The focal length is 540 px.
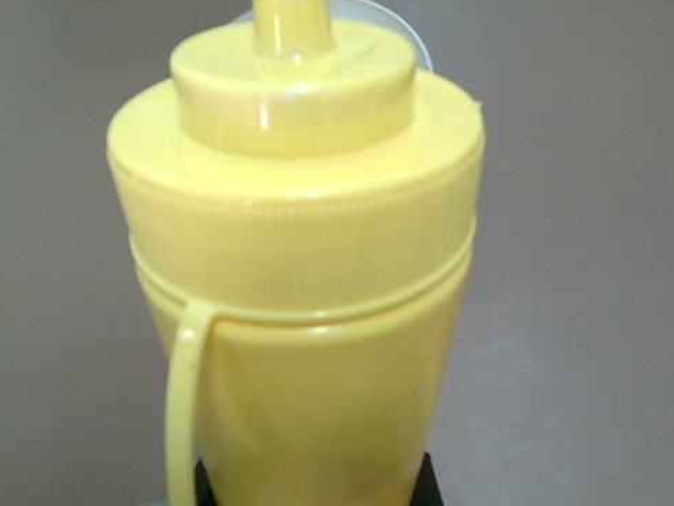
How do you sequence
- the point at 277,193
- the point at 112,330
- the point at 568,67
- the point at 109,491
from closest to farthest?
1. the point at 277,193
2. the point at 109,491
3. the point at 112,330
4. the point at 568,67

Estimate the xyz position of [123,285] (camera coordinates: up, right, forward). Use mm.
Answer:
(-25, -162, 416)

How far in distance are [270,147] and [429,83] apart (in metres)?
0.038

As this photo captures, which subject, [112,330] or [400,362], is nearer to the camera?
[400,362]

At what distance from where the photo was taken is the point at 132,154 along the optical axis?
0.073 meters

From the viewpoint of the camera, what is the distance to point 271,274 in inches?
2.77

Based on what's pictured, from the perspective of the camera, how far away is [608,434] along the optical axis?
32.8 cm

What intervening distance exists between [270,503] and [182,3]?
0.527 meters

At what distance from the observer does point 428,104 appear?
0.086m

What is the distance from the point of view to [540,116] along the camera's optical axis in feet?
1.405

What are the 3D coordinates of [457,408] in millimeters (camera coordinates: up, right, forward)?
(-102, 79, 347)

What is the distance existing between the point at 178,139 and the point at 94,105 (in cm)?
47.2

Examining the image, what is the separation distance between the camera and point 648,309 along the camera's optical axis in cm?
35.7

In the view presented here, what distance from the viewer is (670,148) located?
403mm

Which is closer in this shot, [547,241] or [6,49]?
[547,241]

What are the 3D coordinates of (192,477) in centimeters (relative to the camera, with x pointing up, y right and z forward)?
(-4.0, -2.6, 9.5)

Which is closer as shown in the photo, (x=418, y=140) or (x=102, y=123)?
(x=418, y=140)

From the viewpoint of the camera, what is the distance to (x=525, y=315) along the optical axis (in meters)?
0.366

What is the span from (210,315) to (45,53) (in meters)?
0.551

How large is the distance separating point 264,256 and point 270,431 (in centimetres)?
3.5

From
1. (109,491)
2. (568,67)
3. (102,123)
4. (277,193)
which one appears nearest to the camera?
(277,193)

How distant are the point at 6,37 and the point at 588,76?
0.534 metres

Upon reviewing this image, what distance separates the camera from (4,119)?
1.631 feet
